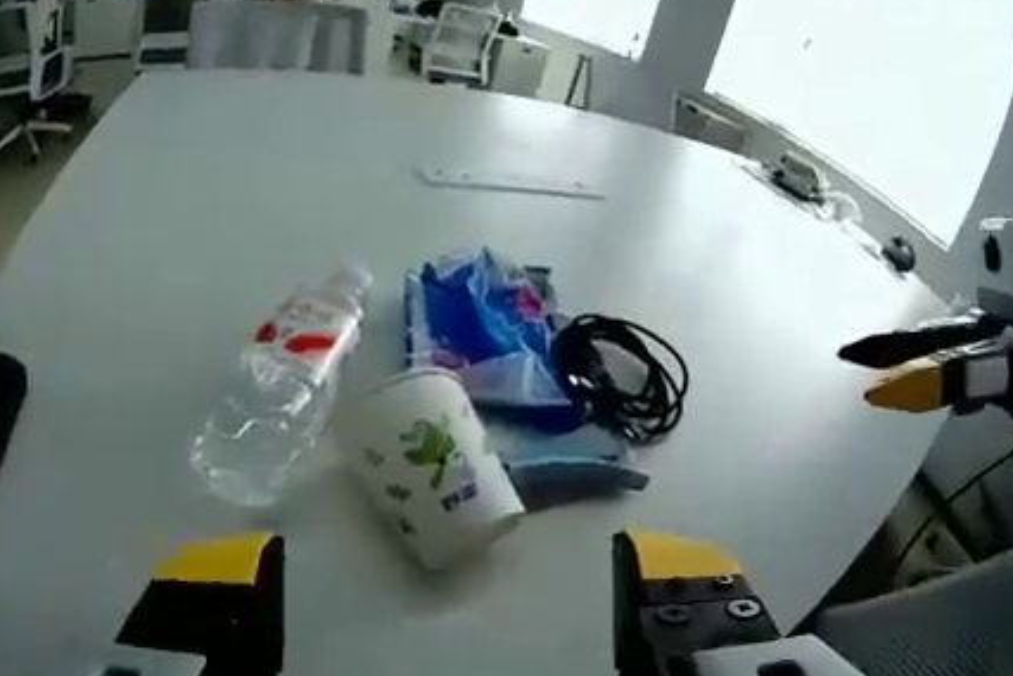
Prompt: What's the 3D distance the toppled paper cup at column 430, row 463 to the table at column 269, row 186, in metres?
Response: 0.397

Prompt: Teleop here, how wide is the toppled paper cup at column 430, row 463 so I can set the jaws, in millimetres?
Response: 61

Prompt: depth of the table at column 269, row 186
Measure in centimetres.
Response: 49.6

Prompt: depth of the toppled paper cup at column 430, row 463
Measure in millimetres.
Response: 208

